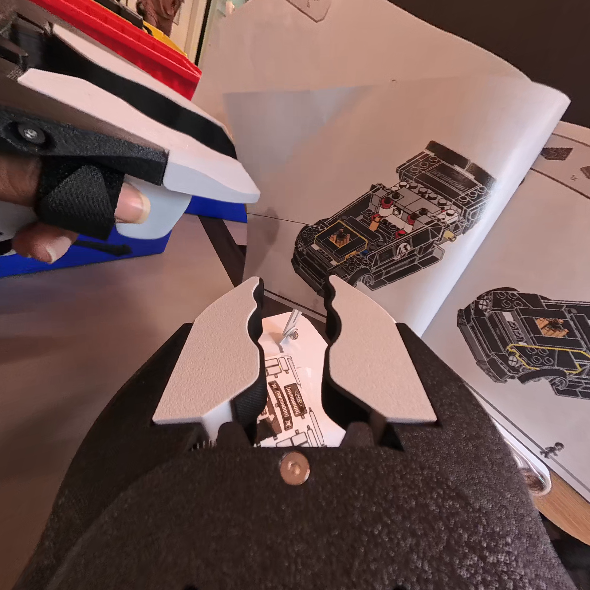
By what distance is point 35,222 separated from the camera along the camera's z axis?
0.381 feet

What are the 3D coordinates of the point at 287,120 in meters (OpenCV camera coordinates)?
(-0.004, -0.106, 0.151)

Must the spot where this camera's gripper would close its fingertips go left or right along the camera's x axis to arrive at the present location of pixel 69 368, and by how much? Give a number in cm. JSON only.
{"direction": "left", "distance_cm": 17.9}

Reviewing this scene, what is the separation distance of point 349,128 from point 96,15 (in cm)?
81.2

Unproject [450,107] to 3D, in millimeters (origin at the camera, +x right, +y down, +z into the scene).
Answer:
(73, -89, 117)

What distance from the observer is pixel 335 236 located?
0.143 meters

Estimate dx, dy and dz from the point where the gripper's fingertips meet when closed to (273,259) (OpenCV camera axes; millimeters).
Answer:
(-14, -16, 23)

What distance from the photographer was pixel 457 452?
0.182 ft

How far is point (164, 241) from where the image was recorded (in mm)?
321

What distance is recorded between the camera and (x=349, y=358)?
3.12 inches

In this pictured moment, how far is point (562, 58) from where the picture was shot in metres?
0.118

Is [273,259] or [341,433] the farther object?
[341,433]

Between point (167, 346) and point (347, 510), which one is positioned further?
point (167, 346)

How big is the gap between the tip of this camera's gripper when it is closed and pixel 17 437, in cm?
20.4

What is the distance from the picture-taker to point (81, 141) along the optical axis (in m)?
0.077

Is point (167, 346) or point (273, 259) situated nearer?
point (167, 346)

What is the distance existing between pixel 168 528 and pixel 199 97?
0.219m

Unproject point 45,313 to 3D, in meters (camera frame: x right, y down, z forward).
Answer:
(-0.218, 0.016, 0.216)

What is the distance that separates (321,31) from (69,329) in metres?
0.287

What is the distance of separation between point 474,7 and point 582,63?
6.2cm

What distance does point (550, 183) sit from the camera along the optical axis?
0.118 meters

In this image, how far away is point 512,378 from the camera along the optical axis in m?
0.130

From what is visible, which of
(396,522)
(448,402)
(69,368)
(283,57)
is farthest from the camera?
(69,368)

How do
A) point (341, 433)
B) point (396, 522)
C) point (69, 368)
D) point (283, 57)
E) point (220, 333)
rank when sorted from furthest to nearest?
point (341, 433) → point (69, 368) → point (283, 57) → point (220, 333) → point (396, 522)

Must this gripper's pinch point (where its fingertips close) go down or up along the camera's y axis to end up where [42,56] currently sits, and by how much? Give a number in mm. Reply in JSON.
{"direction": "up", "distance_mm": 90}

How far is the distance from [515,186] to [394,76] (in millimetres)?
83

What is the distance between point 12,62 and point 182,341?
0.105m
